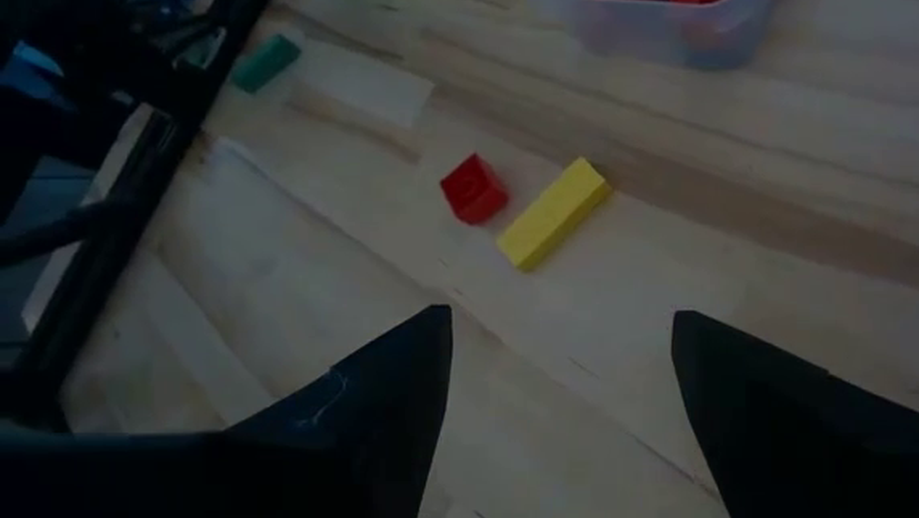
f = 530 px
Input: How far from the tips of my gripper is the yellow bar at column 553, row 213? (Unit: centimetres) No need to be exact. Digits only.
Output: 20
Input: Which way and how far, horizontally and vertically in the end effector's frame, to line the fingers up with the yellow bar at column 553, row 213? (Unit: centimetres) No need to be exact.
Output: 1 to the right, 4 down
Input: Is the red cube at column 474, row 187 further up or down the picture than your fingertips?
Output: up
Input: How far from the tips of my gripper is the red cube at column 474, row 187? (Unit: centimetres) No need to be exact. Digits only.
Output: 23
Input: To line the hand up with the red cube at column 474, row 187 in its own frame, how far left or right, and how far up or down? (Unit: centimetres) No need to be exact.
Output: 4 to the left, 3 down
